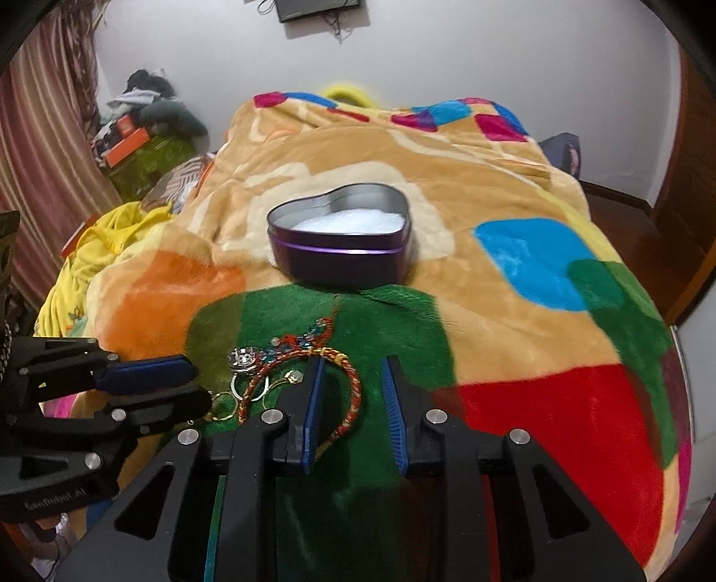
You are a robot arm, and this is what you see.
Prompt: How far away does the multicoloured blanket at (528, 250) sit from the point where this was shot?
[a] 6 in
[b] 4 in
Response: a

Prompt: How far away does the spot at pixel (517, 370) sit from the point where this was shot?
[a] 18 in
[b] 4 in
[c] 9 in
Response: b

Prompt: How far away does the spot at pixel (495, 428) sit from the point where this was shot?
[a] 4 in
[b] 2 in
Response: a

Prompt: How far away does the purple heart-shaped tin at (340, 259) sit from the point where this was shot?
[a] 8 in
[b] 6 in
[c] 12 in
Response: b

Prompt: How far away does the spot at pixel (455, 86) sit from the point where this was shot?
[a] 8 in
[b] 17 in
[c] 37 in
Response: c

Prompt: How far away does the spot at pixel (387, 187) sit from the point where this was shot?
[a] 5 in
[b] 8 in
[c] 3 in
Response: b

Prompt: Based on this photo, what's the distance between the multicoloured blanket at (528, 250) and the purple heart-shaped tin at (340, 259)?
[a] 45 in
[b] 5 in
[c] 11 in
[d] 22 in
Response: b

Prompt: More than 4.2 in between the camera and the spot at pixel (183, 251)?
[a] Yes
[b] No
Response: a

